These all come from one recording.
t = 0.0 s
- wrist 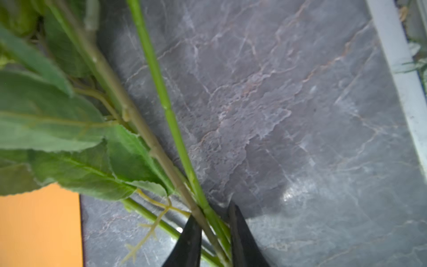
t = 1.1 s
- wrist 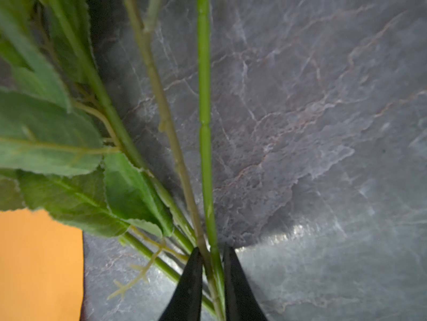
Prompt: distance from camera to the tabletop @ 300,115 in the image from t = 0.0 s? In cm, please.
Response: Maybe 7.8 centimeters.

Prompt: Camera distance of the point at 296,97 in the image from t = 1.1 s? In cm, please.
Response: Depth: 7.8 centimeters.

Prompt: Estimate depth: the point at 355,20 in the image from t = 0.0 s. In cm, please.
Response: 6.6 centimeters or so.

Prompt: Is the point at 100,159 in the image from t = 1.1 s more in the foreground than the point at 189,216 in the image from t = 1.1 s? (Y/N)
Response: Y

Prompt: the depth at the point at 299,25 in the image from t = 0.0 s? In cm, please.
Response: 7.0 centimeters from the camera.

